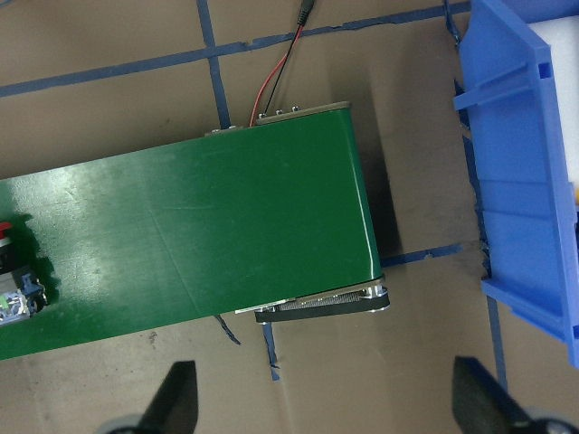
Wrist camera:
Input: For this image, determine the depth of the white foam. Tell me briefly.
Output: The depth of the white foam is 15.5 inches.
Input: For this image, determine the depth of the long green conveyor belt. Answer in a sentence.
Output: The depth of the long green conveyor belt is 14.0 inches.
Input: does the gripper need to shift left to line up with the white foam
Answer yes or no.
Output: no
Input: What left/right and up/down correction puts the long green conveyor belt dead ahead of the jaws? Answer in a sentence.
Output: Aiming the tool tip at the long green conveyor belt without moving forward requires 2.9 inches left and 1.2 inches up.
